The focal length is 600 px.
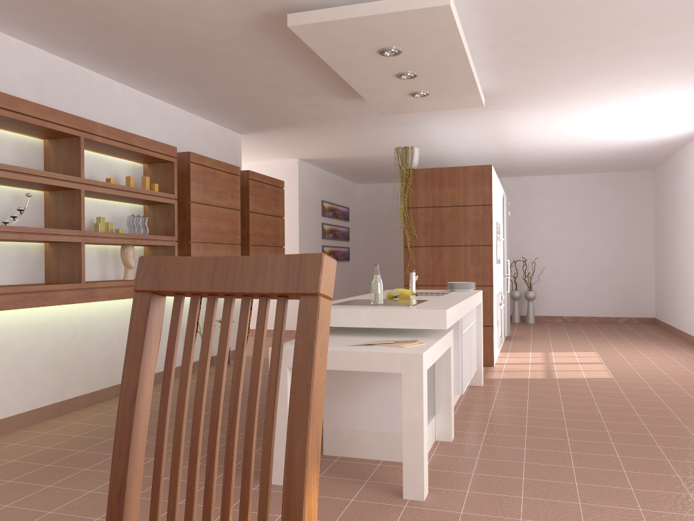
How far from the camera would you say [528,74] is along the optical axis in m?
4.70

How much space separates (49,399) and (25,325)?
21.9 inches

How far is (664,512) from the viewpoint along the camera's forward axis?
2.49 meters

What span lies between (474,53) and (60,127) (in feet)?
9.11

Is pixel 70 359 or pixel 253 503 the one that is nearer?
pixel 253 503

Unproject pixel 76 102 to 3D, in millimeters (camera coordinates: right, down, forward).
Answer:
(-1958, -1140, 4347)

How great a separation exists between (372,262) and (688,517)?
8.86 metres

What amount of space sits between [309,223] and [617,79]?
4.90 metres

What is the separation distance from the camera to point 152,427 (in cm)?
385

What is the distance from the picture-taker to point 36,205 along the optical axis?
12.8 ft

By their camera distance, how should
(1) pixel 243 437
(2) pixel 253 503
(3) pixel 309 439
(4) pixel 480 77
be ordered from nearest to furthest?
(3) pixel 309 439 → (2) pixel 253 503 → (1) pixel 243 437 → (4) pixel 480 77

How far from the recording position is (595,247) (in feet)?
32.9

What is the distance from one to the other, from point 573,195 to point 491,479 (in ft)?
26.9

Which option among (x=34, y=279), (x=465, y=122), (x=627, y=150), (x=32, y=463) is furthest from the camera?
(x=627, y=150)

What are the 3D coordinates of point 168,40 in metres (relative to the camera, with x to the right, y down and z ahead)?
(-1.16, -1.43, 3.90)

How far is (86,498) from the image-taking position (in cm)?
270

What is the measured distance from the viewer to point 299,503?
733 millimetres

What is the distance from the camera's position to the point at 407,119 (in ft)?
20.2

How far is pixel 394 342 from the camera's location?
2935 mm

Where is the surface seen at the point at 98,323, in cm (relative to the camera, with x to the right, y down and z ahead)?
(-188, 47, 455)

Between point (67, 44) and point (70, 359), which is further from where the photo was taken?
point (70, 359)

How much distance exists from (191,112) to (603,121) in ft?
13.9
